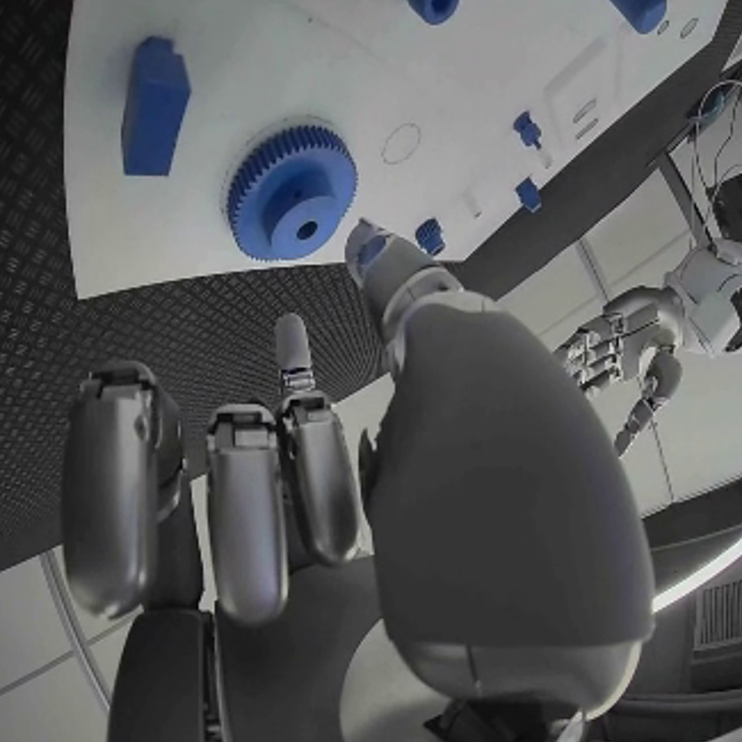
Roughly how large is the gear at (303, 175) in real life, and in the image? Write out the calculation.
True size ≈ 5.8 cm
Endpoints: (245, 254), (335, 133)
Size in the image = √((335 − 245)² + (254 − 133)²) = 151 px
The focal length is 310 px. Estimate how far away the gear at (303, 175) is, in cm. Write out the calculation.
Distance from the camera = focal length × true size / size in the image = 310 × 5.8 / 151 = 11.9 cm
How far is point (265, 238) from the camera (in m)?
0.130
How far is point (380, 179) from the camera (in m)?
0.162
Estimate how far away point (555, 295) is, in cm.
143.5
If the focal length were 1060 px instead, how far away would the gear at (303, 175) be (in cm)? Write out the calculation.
Distance from the camera = focal length × true size / size in the image = 1060 × 5.8 / 151 = 40.7 cm
